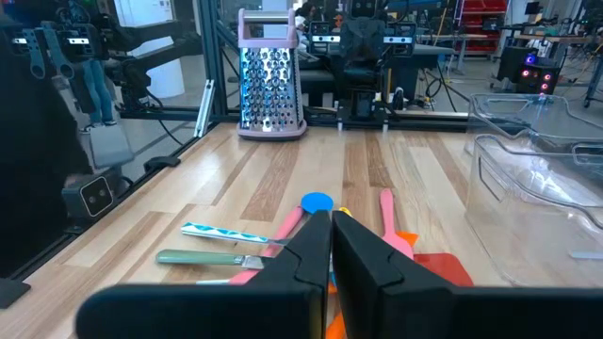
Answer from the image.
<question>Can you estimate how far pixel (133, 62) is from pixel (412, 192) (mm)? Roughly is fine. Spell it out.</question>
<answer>Six hundred ninety-four millimetres</answer>
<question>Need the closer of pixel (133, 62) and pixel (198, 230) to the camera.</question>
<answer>Pixel (198, 230)</answer>
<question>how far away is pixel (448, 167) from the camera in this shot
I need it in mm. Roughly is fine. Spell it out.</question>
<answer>Five hundred fifty-four millimetres</answer>
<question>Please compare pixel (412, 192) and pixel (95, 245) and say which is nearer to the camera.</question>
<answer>Pixel (95, 245)</answer>
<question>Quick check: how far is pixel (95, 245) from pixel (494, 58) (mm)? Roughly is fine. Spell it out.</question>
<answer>Five thousand one hundred eighteen millimetres</answer>
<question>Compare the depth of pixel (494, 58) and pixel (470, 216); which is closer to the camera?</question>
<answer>Pixel (470, 216)</answer>
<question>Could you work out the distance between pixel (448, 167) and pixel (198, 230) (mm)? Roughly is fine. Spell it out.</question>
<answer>Four hundred thirty-eight millimetres</answer>
